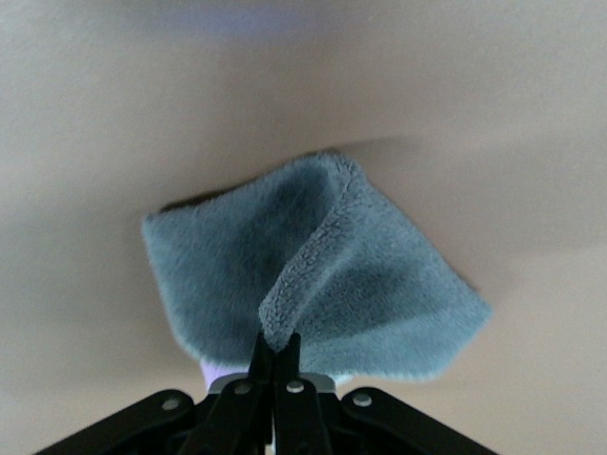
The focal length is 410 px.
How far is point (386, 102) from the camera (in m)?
0.144
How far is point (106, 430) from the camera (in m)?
0.098
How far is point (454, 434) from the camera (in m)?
0.095
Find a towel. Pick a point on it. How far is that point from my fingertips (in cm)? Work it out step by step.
Where the fingertips would meet: pixel (279, 352), depth ≈ 16.4 cm
Towel: pixel (302, 251), depth ≈ 15.3 cm
Ahead = object depth - fingertip depth = 15.3 - 16.4 = -1.1 cm
Right of the fingertips ≈ 0.9 cm
Down from the fingertips ≈ -4.2 cm
Distance = √(ahead² + right² + down²) = √((-1.1)² + 0.9² + (-4.2)²) = 4.4 cm
